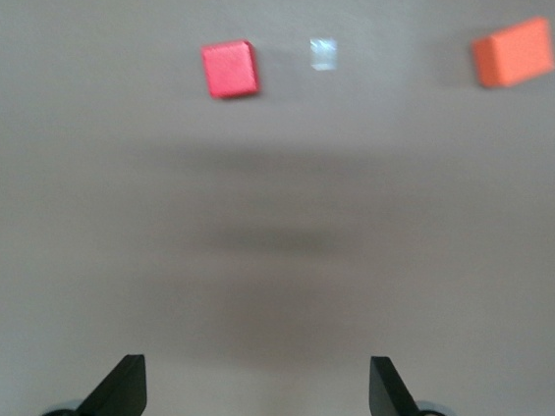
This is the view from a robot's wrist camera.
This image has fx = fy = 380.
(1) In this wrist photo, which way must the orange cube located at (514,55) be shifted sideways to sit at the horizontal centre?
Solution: left
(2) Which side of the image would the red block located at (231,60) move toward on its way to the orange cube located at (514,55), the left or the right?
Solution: right
